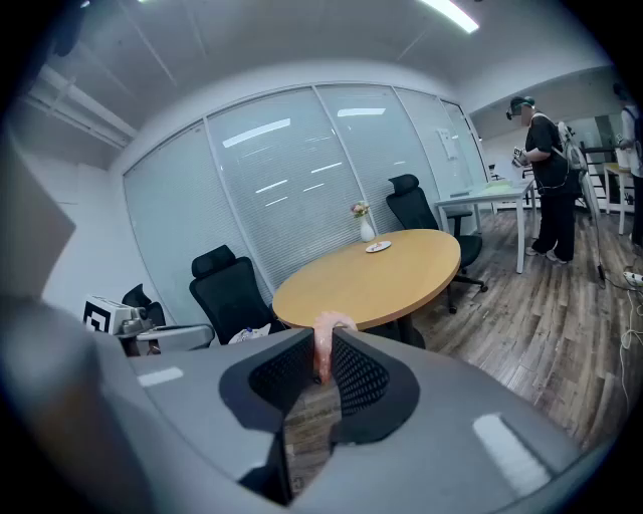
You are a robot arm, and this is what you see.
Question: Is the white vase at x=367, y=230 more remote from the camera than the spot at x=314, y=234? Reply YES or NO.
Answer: NO

